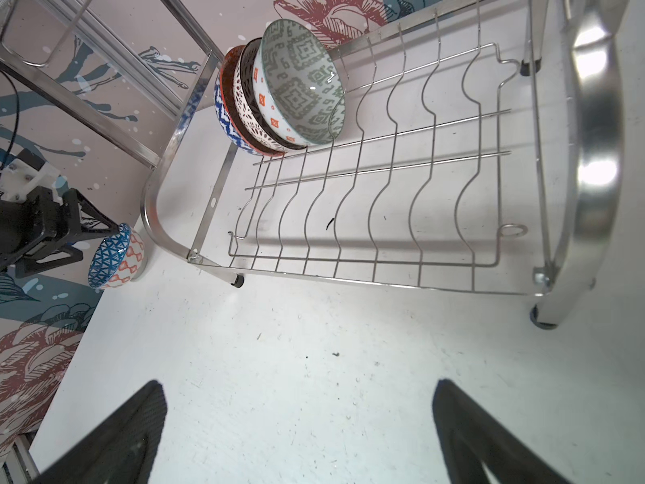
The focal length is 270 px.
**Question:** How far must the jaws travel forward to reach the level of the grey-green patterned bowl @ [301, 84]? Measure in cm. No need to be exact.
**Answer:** 31 cm.

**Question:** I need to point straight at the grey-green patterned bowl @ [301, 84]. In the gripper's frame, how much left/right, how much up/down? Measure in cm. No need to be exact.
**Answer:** Right: 1 cm, then up: 10 cm.

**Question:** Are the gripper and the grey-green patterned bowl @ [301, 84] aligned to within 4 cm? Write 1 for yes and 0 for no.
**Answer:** 0

